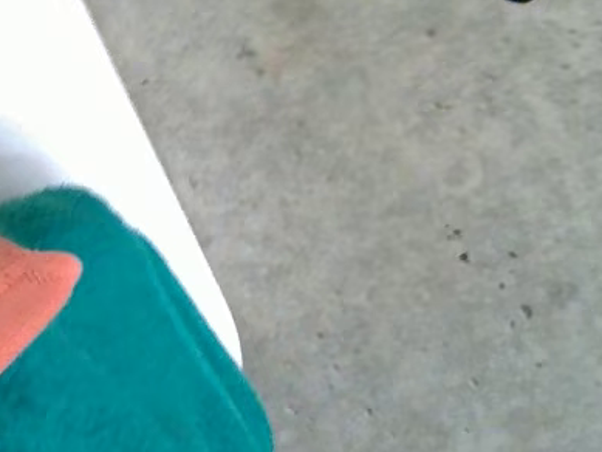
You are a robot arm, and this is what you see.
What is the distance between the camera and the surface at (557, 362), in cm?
57.0 centimeters

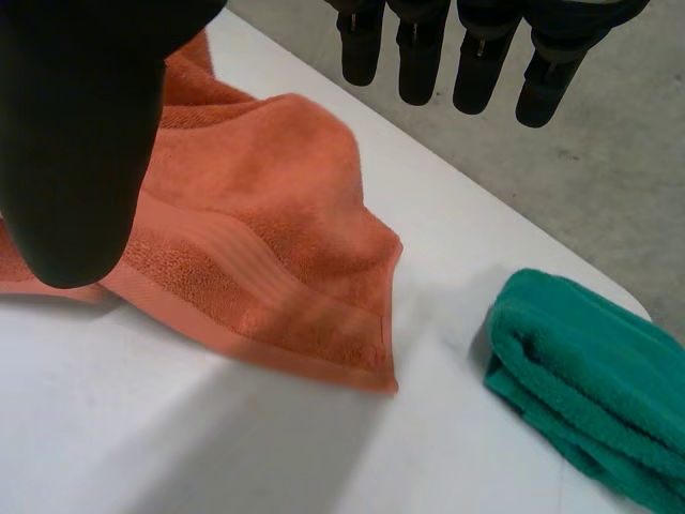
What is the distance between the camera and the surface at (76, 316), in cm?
22.7 centimeters

